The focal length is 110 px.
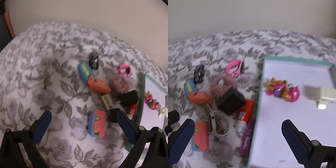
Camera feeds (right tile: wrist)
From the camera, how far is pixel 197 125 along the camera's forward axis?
213 mm

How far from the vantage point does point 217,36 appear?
478mm

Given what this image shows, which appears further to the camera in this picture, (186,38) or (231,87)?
(186,38)

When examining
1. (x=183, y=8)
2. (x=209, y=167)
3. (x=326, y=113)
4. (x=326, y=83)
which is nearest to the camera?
(x=209, y=167)

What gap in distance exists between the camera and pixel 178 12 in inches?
16.48

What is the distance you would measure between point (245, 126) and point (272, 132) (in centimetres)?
5.9

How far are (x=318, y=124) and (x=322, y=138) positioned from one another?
0.036 meters

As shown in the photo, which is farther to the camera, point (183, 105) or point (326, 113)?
point (183, 105)

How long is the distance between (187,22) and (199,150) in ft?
2.097

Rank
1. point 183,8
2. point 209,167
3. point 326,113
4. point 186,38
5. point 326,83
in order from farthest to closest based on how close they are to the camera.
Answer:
point 186,38
point 183,8
point 326,83
point 326,113
point 209,167

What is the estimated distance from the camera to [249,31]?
1.524 feet

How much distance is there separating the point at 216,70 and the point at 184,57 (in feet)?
0.745

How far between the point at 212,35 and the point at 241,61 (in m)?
0.308

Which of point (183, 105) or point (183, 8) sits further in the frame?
point (183, 8)

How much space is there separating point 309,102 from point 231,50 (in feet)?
1.014

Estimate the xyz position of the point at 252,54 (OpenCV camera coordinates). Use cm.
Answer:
(0.3, -9.9, 35.9)

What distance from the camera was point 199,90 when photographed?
297mm

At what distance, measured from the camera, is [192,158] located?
0.182 meters

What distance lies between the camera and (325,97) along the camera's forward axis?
192mm

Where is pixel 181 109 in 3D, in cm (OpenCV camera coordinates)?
(-20.6, 7.6, 26.3)

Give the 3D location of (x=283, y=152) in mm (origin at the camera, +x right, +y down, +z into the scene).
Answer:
(70, 136, 183)

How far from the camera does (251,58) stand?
34.9 centimetres

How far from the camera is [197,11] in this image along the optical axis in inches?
16.60
